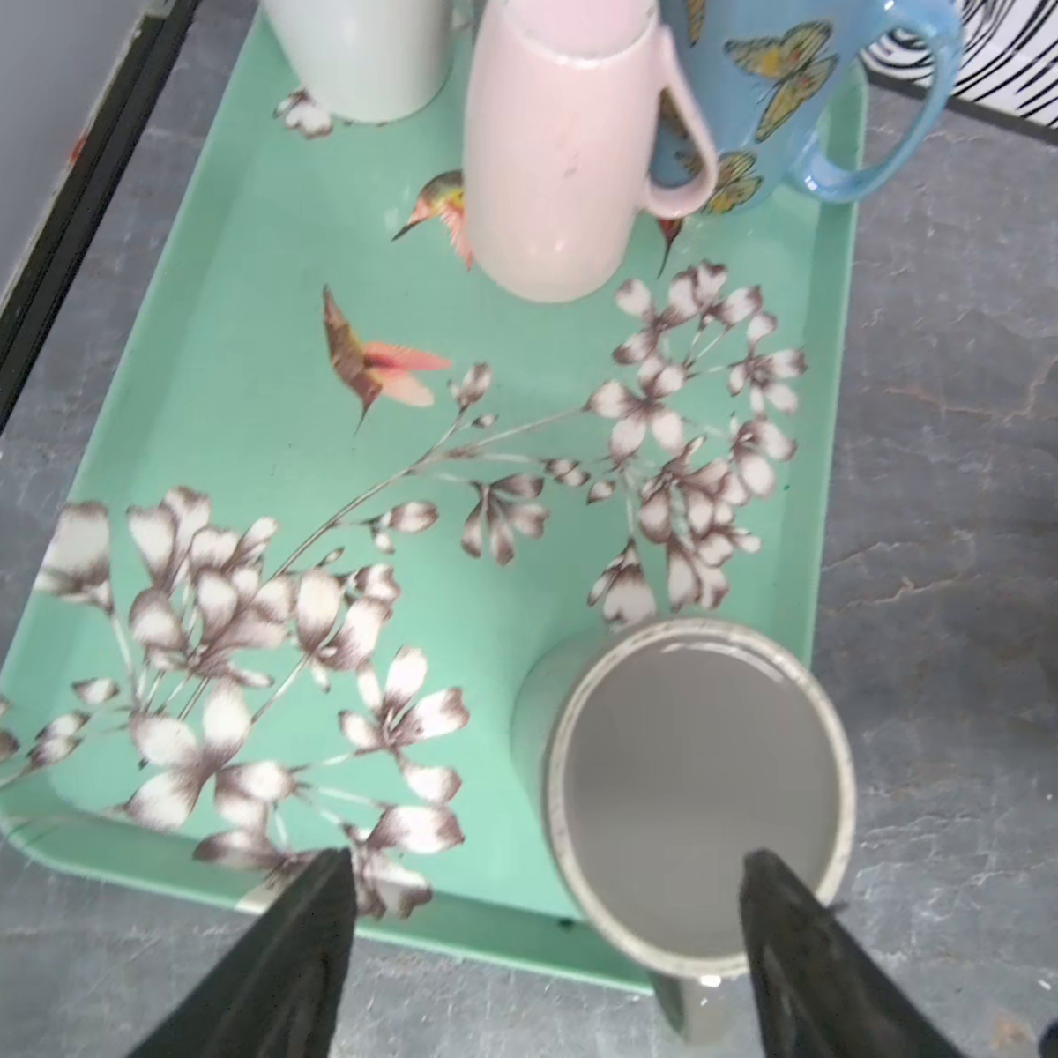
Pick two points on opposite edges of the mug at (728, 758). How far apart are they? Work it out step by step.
Actual size ≈ 7.5 cm
Edge pixels: (570, 893), (817, 684)
Apparent size = sqrt((817 - 570)^2 + (893 - 684)^2) = 324 px
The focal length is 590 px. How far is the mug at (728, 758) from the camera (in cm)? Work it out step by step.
Depth = focal length * actual size / apparent size = 590 * 7.5 / 324 = 13.7 cm
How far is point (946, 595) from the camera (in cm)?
28.1
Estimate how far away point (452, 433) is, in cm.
26.7
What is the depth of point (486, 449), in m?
0.267
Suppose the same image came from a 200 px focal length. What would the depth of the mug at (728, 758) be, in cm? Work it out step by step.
Depth = focal length * actual size / apparent size = 200 * 7.5 / 324 = 4.6 cm
